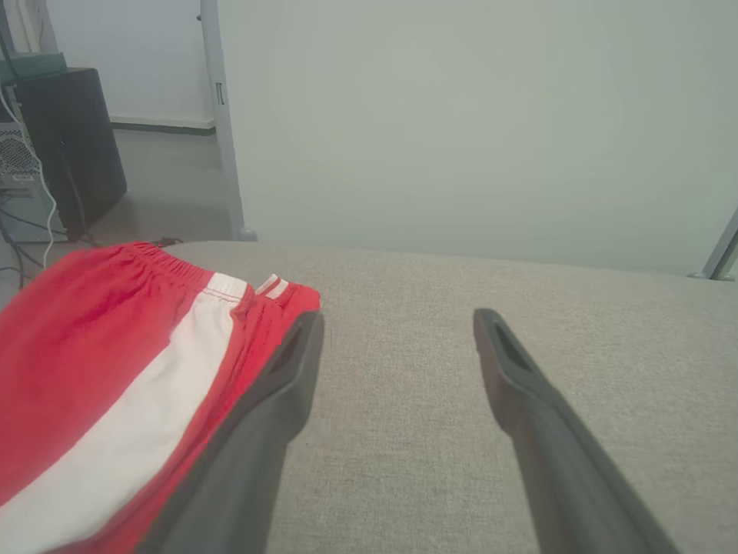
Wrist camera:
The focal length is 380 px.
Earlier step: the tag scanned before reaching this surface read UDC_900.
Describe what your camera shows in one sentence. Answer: A red garment with a white stripe lies on a grey fabric-like surface to the left of the gripper fingers, with a pale panel behind and a dark boxy object with cables at the far left.
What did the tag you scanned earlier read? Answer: The tag read UDC_900.
The gathered waistband at (158, 266) — depth? Measure in metres. Answer: 0.259
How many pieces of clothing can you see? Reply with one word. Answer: One
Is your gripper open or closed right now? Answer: It is open.
